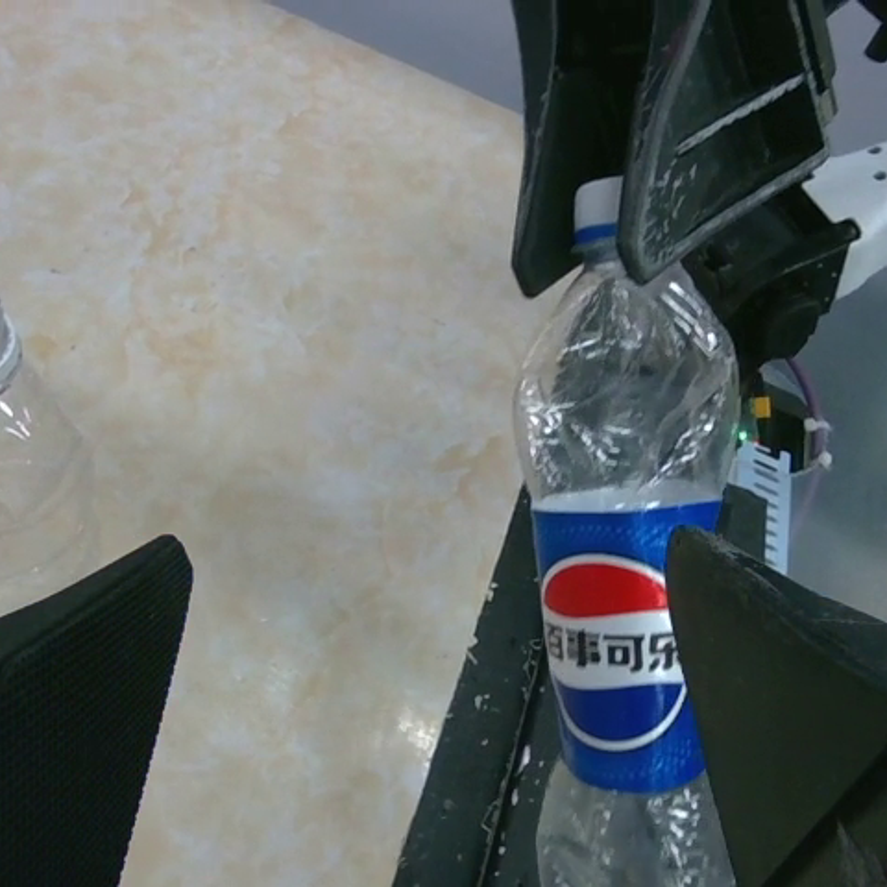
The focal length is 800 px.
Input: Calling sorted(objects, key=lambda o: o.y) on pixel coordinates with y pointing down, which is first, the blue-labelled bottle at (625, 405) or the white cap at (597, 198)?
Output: the white cap
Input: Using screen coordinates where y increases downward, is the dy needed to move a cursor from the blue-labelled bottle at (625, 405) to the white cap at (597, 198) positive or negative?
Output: negative
